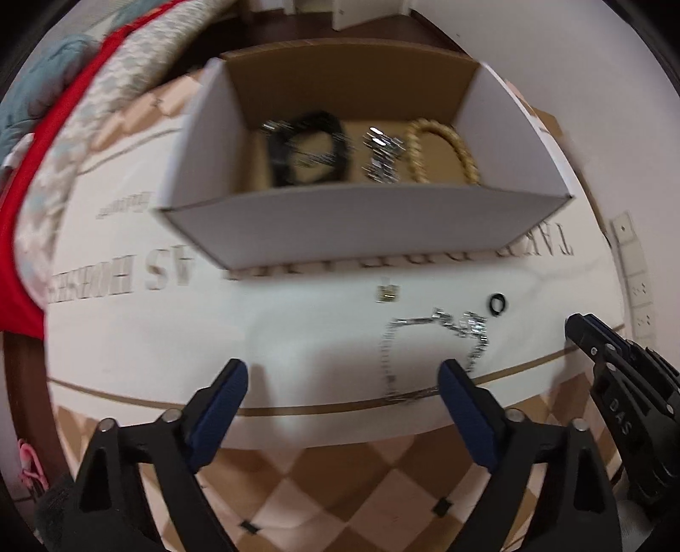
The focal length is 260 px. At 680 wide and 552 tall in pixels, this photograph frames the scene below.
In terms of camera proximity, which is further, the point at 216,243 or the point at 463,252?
the point at 463,252

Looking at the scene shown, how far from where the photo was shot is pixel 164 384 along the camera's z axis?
0.409ft

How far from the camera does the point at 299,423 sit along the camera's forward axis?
12.4 centimetres

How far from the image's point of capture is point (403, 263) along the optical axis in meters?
0.147

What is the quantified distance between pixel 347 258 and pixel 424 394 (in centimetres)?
8.7

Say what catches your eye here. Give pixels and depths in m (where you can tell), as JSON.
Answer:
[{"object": "silver chain", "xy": [434, 348]}, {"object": "black bracelet", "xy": [308, 153]}, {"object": "small gold earring", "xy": [387, 293], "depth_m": 0.142}, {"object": "black ring", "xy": [497, 304]}, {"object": "gold rope bracelet", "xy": [442, 151]}, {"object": "open cardboard box", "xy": [340, 229], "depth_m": 0.108}]

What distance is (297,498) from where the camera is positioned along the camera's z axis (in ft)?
0.368

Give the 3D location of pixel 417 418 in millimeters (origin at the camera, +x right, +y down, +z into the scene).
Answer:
(41, 71, 126)

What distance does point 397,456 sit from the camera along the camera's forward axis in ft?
0.395

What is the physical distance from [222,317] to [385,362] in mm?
93

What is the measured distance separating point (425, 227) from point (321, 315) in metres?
0.070

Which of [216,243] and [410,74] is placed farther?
[410,74]

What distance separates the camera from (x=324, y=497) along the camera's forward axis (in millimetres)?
113

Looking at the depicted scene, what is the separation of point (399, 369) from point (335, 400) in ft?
0.124

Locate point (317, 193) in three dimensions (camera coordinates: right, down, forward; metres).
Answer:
(-0.008, -0.030, 0.080)

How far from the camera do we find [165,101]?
18.5 centimetres

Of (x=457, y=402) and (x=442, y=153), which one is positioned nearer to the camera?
(x=457, y=402)

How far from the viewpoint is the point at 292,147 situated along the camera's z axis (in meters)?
0.160
